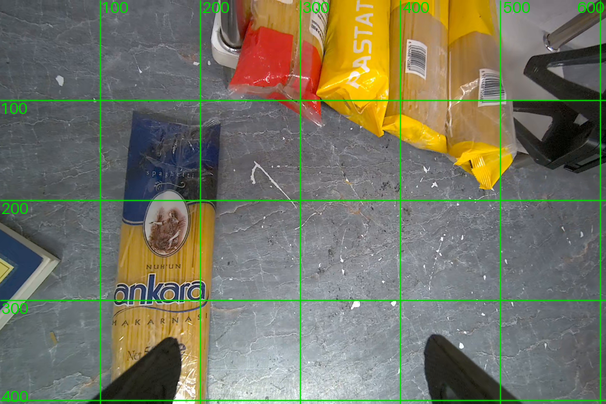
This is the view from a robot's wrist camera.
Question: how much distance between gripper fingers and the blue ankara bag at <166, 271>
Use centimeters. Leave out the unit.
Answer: 17.3

